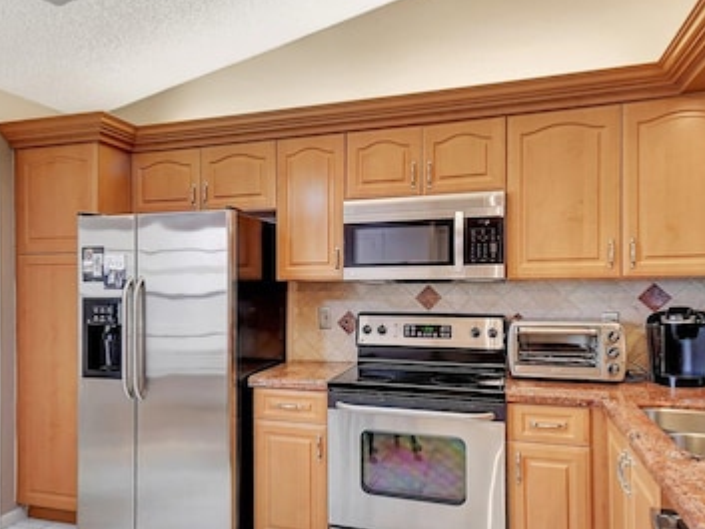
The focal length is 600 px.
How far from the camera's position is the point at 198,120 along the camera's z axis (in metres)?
3.15

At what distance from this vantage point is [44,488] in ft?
10.4

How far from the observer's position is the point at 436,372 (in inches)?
120

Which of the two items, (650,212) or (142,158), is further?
(142,158)

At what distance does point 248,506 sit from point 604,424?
1.65 m

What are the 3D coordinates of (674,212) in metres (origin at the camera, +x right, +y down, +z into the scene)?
(1.35, -0.23, 2.75)

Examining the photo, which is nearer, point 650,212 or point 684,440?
point 684,440

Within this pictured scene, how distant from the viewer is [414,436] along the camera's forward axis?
8.76 ft

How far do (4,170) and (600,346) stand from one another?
10.4 ft

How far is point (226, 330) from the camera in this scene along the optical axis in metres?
2.74

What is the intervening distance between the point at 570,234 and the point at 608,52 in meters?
1.00

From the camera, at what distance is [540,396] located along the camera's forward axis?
257 centimetres

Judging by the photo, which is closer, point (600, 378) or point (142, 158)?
point (600, 378)

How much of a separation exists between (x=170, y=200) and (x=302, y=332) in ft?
3.51

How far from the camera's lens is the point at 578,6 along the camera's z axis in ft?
10.4

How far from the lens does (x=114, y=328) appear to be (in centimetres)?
286

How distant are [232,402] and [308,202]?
1.09 m

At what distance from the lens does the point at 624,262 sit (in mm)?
2806

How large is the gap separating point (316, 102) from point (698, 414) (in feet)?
7.75

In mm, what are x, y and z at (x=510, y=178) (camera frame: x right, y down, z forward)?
(719, -403, 2901)

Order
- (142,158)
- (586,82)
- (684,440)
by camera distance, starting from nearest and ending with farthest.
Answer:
(684,440) < (586,82) < (142,158)

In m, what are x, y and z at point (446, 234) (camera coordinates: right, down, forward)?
(0.43, -0.14, 2.91)

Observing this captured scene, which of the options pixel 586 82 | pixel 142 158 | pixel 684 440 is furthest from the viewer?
pixel 142 158
